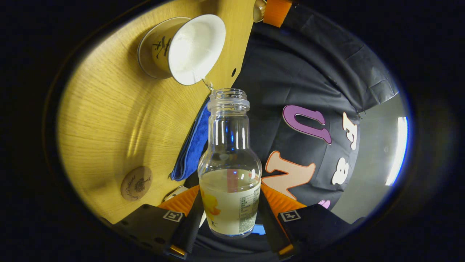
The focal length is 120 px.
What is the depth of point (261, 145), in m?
0.562
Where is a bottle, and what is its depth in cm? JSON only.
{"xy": [230, 164], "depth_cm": 9.3}
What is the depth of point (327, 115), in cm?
61.2
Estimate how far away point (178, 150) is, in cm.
35.1
